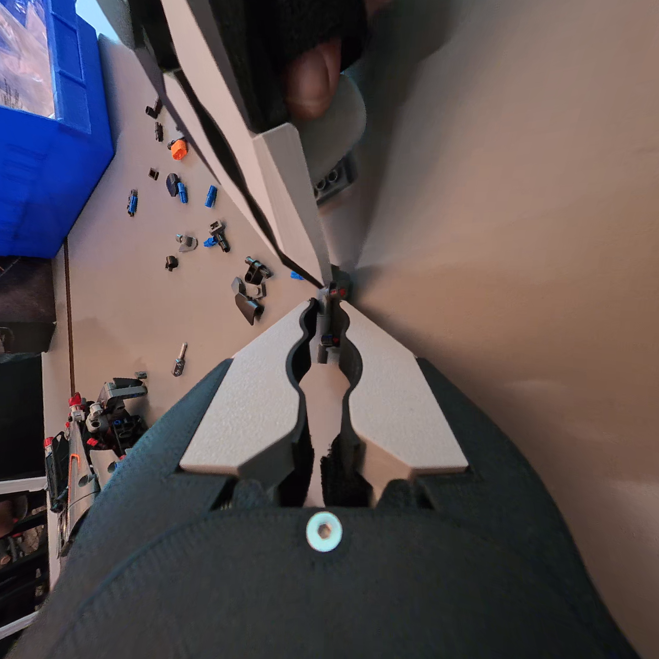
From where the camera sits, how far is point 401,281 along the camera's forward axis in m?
0.135

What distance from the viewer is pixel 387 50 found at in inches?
5.54

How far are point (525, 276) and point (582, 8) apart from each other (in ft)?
0.300

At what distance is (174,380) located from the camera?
9.76 inches

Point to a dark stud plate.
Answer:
(332,180)

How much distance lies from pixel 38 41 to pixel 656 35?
535 mm

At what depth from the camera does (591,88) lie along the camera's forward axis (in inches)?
3.88

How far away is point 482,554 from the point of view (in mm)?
46

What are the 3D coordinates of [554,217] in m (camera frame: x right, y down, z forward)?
(0.080, -0.040, 0.104)

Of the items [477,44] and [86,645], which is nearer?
[86,645]

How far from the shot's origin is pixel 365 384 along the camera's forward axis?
0.278ft

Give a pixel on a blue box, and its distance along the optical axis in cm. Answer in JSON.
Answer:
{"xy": [41, 158], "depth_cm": 30.0}

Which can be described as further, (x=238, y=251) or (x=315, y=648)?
(x=238, y=251)

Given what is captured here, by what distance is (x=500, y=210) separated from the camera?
4.44 inches

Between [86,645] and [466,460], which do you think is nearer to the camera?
[86,645]

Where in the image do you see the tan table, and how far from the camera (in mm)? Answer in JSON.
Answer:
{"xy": [502, 324], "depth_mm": 112}

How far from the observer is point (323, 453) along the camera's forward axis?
0.158 metres

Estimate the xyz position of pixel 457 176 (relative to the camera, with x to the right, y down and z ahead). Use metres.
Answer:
(0.054, -0.065, 0.122)

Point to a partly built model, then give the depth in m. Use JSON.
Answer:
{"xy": [92, 435], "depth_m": 0.248}

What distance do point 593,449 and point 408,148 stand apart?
0.140 m

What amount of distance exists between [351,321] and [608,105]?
0.363ft
